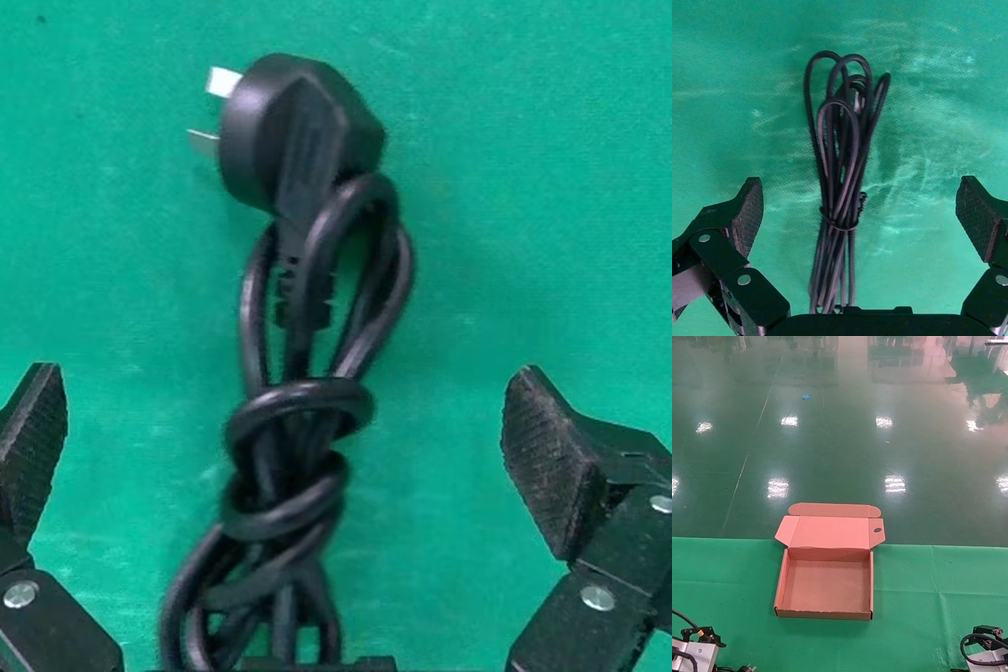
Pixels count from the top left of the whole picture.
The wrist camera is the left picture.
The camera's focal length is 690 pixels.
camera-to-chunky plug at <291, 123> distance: 14.9 cm
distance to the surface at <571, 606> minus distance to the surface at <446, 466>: -11.2 cm
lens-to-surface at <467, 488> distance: 20.1 cm
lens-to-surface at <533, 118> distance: 19.0 cm
